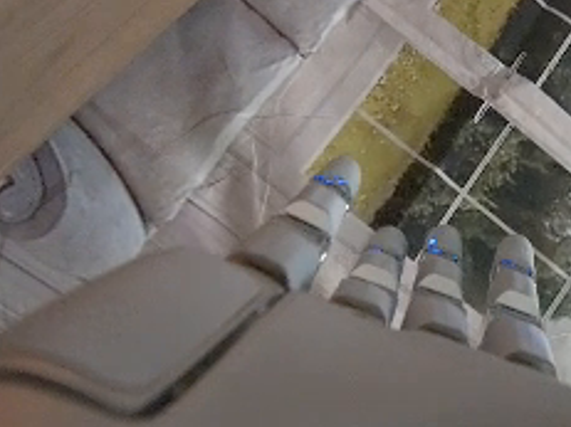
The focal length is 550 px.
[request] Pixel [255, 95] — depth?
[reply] 51.5 cm
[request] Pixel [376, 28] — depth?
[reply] 51.7 cm
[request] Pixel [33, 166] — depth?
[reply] 51.2 cm
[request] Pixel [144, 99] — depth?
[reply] 51.8 cm
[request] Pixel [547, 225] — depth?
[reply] 47.0 cm
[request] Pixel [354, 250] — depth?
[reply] 49.4 cm
